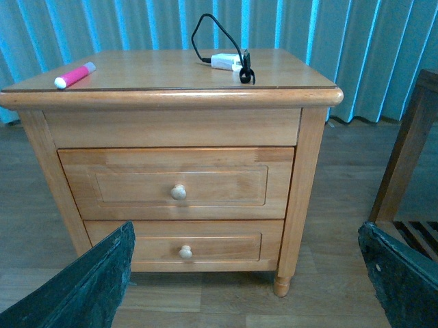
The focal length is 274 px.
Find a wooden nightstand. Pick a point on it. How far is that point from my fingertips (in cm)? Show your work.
Where the fingertips would meet: at (240, 228), depth ≈ 10.0 cm
Wooden nightstand: at (300, 178), depth ≈ 45.1 cm
Ahead = object depth − fingertip depth = 45.1 − 10.0 = 35.1 cm
Right of the fingertips ≈ 12.7 cm
Down from the fingertips ≈ -0.5 cm
Distance = √(ahead² + right² + down²) = √(35.1² + 12.7² + (-0.5)²) = 37.3 cm
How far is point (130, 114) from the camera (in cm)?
38.8
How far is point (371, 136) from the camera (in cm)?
139.1
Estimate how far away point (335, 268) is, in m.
0.708
